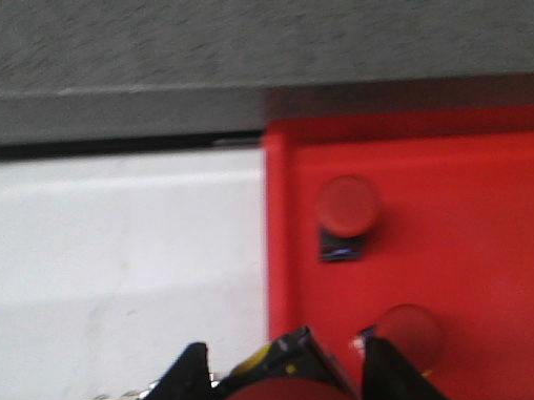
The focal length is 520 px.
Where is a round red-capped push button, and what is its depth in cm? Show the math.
Position in the image: (348, 202)
Edge pixels: (316, 206), (380, 206)
Apparent size = 380 - 316 = 64 px
Physical size ≈ 3.6 cm
Distance = focal length × physical size / apparent size = 520 × 3.6 / 64 = 29.2 cm
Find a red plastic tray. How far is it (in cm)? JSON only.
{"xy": [497, 235], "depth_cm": 37.2}
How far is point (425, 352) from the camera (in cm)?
27.6
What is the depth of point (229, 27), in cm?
31.5
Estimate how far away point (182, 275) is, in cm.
36.7
